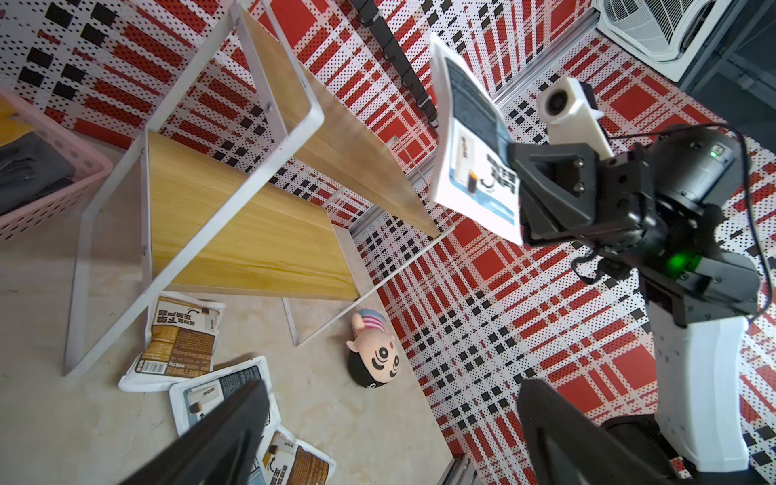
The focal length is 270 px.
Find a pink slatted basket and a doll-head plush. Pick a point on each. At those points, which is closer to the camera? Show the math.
Pink slatted basket: pixel (93, 165), depth ≈ 33.4 cm
Doll-head plush: pixel (373, 356), depth ≈ 55.0 cm
Comparison: 33.4 < 55.0
Closer: pink slatted basket
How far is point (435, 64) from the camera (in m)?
0.179
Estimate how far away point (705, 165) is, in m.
0.229
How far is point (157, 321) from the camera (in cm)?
33.7
